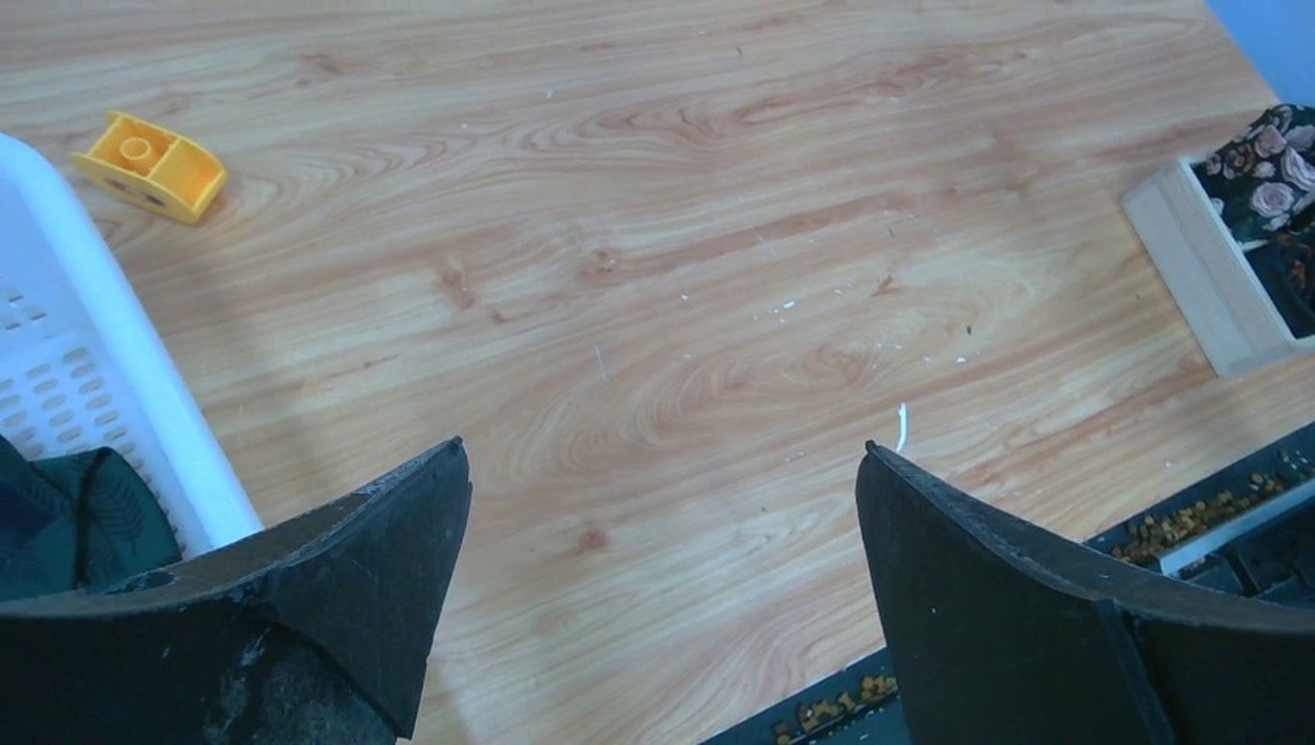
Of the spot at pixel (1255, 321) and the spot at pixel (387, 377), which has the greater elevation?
the spot at pixel (1255, 321)

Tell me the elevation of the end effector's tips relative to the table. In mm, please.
230 millimeters

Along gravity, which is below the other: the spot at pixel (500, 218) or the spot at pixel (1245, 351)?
the spot at pixel (500, 218)

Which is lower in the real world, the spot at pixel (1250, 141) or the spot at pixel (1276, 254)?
the spot at pixel (1276, 254)

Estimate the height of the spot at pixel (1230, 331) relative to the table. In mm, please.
21 millimeters

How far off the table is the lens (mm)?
374 millimeters

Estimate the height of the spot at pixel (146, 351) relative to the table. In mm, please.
111 millimeters

